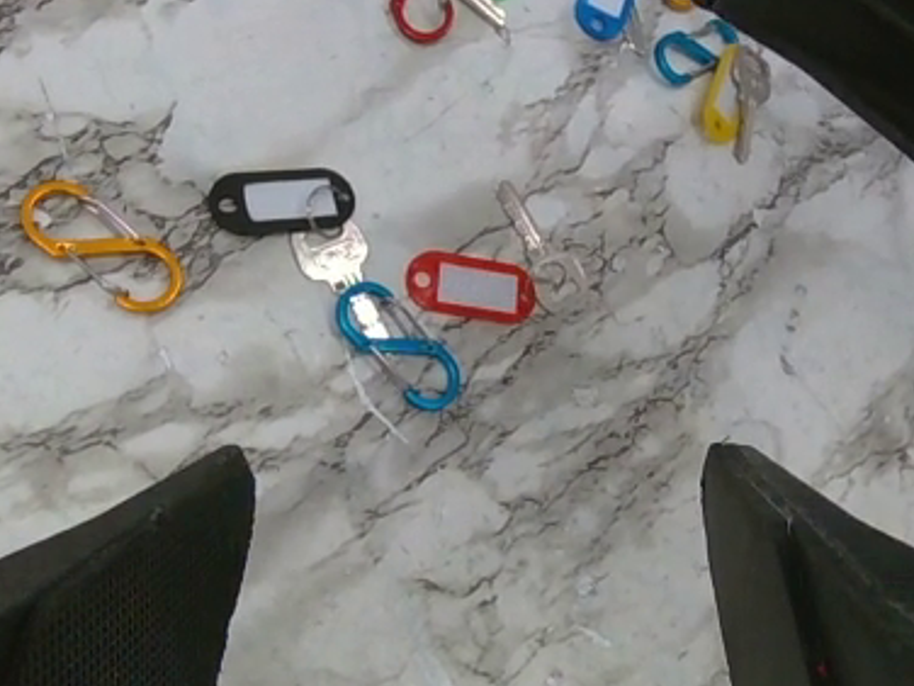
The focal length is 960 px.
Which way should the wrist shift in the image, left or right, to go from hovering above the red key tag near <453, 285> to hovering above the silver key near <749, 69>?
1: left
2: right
2
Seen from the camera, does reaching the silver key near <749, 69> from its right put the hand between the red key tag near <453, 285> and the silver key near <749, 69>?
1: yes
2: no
2
